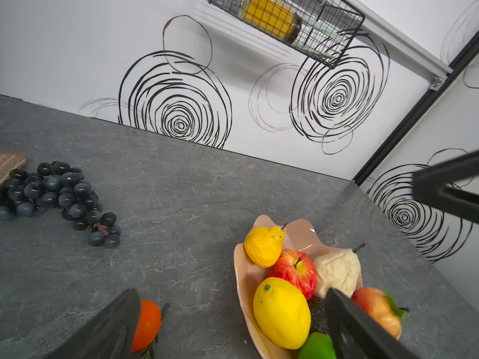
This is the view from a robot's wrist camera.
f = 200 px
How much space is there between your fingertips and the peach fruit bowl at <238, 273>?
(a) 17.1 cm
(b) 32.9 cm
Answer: a
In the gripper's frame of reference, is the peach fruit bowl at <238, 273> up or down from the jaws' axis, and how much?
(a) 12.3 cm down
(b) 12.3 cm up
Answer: a
